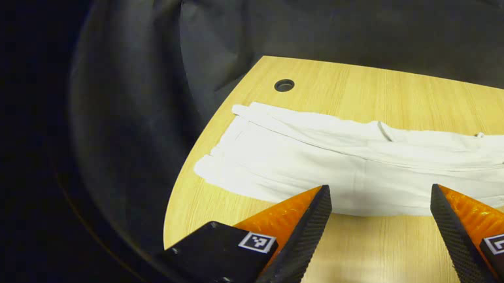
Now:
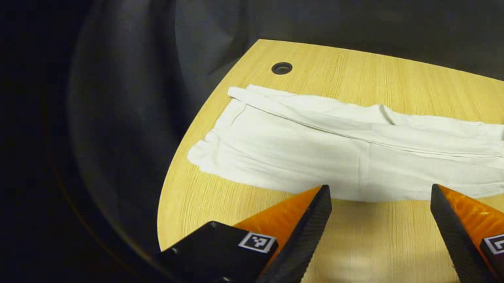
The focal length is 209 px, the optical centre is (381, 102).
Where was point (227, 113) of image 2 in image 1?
[231, 129]
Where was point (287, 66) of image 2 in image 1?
[290, 84]
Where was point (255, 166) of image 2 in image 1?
[256, 180]
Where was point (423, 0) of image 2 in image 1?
[420, 12]
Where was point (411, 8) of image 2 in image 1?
[408, 21]
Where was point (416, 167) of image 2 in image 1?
[413, 183]
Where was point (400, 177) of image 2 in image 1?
[395, 193]
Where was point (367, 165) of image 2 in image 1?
[363, 181]
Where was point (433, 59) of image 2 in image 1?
[435, 71]
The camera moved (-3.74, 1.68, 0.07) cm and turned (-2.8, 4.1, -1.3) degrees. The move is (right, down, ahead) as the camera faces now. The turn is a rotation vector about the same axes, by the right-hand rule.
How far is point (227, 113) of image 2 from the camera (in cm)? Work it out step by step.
In image 1: (231, 129)
Lens distortion: too large to triangulate
Estimated depth ≈ 35.3 cm
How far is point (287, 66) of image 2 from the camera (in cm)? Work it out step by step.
In image 1: (290, 84)
Lens distortion: too large to triangulate
Estimated depth ≈ 50.8 cm
